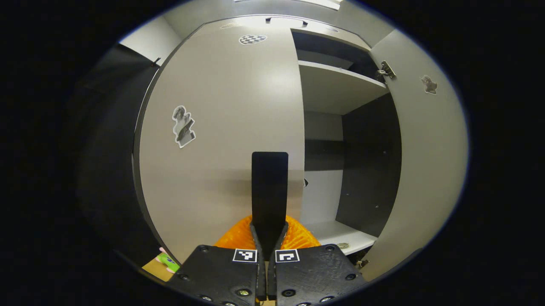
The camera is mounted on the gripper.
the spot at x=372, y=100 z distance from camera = 26.3 cm
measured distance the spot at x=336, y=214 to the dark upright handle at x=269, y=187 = 49.7 cm
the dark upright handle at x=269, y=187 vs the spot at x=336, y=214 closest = the dark upright handle at x=269, y=187
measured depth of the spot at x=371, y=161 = 29.2 cm
